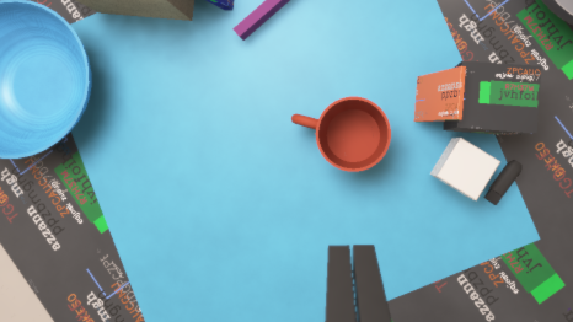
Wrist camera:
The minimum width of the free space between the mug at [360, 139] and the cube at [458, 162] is 6 cm.
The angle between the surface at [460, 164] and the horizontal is 0°.
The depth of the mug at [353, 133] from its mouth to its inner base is 5 cm.
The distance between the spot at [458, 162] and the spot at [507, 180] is 7 cm.
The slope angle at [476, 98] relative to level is 0°.
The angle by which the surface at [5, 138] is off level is 54°.
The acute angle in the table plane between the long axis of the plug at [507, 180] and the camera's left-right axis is 54°.
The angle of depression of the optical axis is 82°.
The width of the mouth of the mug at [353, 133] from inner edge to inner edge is 7 cm.
